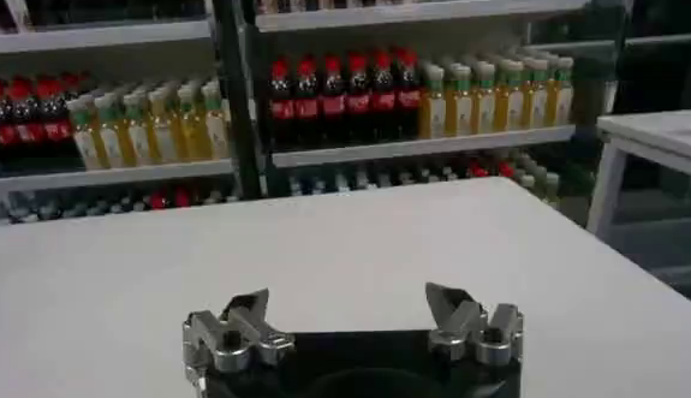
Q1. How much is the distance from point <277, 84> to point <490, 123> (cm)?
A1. I'd say 61.9 cm.

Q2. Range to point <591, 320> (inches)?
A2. About 13.9 in.

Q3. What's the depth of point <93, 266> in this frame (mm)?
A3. Roughly 487 mm.

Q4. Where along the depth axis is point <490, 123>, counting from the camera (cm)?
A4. About 116.6 cm from the camera.

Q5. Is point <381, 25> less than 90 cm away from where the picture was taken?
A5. no

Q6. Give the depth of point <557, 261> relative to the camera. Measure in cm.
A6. Close to 44.2 cm.

